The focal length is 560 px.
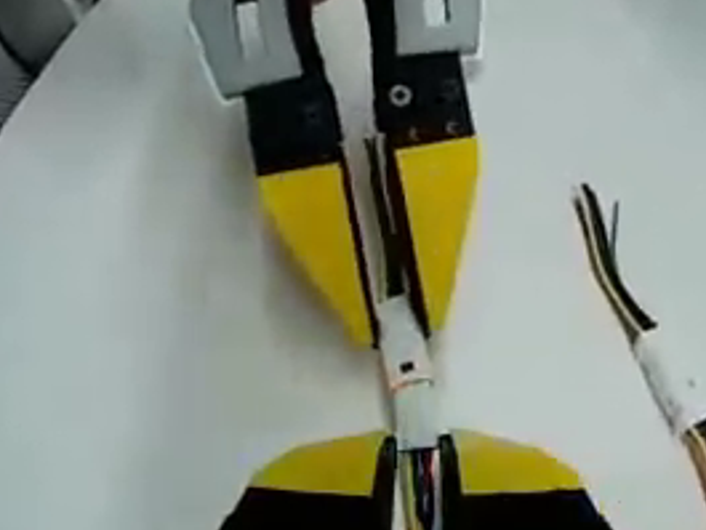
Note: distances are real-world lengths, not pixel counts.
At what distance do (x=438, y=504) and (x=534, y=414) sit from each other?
4.2 centimetres

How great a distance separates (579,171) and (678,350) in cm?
8.9

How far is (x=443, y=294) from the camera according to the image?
0.452 feet

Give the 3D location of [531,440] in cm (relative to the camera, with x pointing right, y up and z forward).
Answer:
(4.7, -4.9, 14.2)

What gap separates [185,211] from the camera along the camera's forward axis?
193 mm

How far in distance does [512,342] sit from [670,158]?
12.8cm

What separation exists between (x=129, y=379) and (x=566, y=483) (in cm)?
11.9

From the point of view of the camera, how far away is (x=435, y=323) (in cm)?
13.9

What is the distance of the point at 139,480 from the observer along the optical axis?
134 mm

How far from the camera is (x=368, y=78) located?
247 millimetres

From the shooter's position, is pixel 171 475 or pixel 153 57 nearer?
pixel 171 475

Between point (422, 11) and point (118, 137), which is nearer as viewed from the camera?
point (422, 11)

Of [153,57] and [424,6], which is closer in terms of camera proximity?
[424,6]

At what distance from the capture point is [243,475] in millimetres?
137

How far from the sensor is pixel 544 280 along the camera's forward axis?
17.6cm

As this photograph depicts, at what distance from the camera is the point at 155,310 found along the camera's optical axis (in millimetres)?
167

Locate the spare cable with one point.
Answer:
(675, 390)

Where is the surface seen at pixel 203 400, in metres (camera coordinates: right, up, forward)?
(-0.041, -0.038, 0.149)
